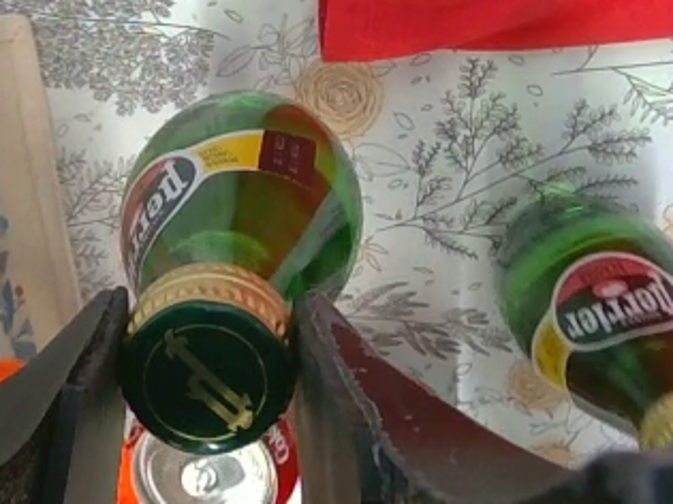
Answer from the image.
From the lens, the point at [229, 379] is about 135 mm away.
Measured from the camera, the point at [280, 274] is 167 mm away.
Seen from the camera, the point at [144, 357] lies at a depth of 132 mm.
